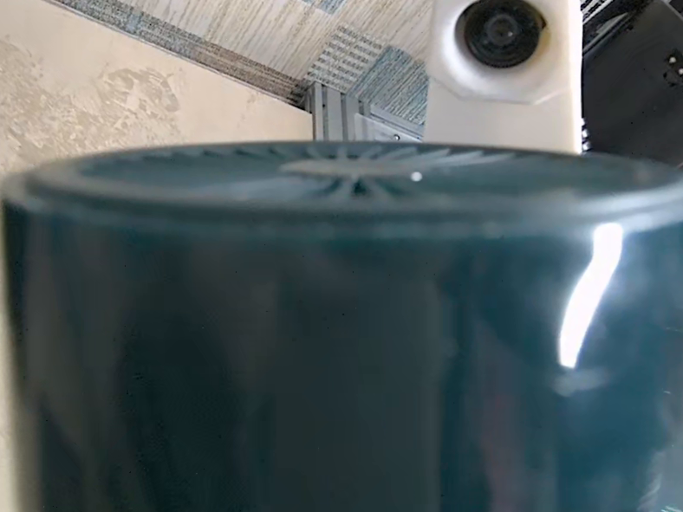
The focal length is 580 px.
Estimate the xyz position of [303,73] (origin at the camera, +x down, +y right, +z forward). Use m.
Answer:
(-0.223, -0.048, 0.732)

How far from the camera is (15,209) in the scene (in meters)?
0.063

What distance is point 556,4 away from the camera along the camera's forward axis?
0.425 feet

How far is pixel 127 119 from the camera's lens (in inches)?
22.31

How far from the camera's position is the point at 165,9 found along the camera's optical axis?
2.136 feet

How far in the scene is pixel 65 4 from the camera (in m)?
0.598

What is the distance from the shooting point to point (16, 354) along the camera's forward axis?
6.8 centimetres

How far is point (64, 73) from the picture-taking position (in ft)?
1.811

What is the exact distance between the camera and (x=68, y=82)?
1.799 feet

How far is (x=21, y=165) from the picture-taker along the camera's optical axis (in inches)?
19.31
